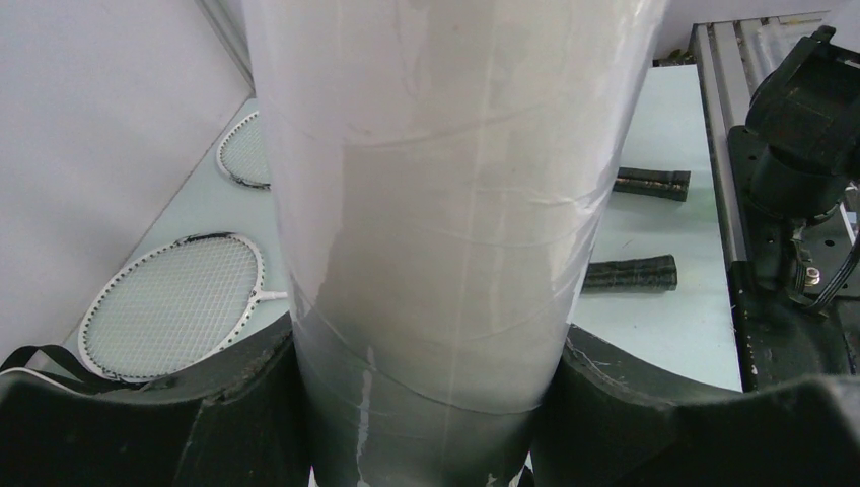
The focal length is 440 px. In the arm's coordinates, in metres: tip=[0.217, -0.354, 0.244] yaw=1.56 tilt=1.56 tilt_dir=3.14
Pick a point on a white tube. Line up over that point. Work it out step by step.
White tube: at (446, 106)
Going straight down, the gripper lands at: (508, 455)
Error right in the picture ≈ 0.029 m (measured parallel to the ground, though from here the point appears left of the landing spot)
Error up in the picture ≈ -0.035 m (measured parallel to the ground, though from here the point appears above the landing spot)
Picture right, in the arm's axes = (cos(yaw), sin(yaw)) = (cos(1.56), sin(1.56)) = (0.011, 1.000)
Picture up, in the arm's axes = (-sin(yaw), cos(yaw)) = (-1.000, 0.011)
Move = error right · picture right + error up · picture up = 0.029 · (0.011, 1.000) + (-0.035) · (-1.000, 0.011) = (0.035, 0.029) m
Target = tip + move = (0.217, -0.354) + (0.035, 0.029) = (0.252, -0.325) m
Distance to move = √(0.035² + 0.029²) = 0.045 m
Lined up to begin with (within 0.02 m)? 0.045 ≥ 0.02, so no
